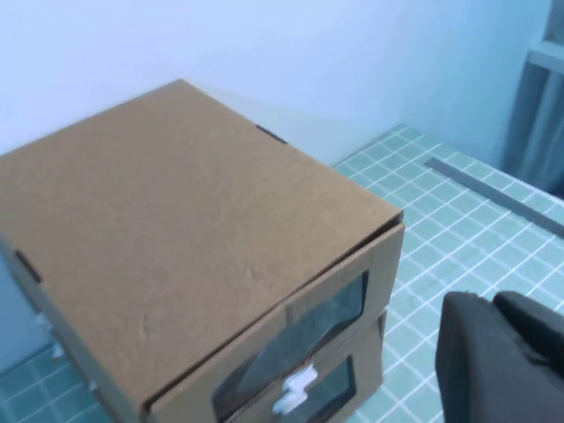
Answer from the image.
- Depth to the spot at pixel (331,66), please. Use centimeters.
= 82.4
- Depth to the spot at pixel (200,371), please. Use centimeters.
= 37.0
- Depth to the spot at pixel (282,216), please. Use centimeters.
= 46.6
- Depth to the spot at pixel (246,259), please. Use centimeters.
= 43.3
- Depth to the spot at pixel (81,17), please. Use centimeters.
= 53.0
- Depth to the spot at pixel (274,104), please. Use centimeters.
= 78.4
